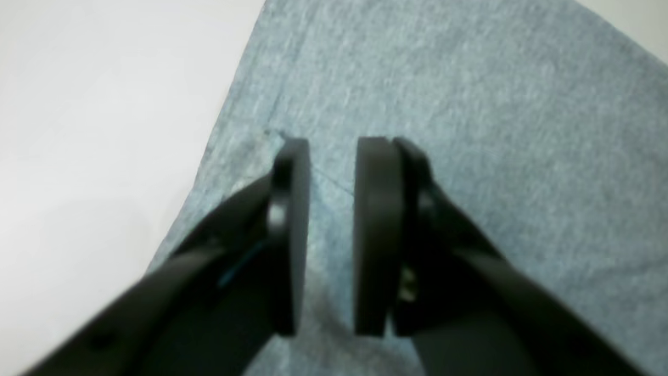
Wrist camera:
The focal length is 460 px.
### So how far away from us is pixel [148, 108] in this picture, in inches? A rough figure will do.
About 9 in

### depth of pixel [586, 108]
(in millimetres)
About 306 mm

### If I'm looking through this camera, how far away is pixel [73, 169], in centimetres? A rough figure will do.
About 22 cm

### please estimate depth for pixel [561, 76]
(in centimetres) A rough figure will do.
About 30 cm

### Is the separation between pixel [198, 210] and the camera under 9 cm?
No

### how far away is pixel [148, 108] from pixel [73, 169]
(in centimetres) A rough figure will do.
About 5 cm

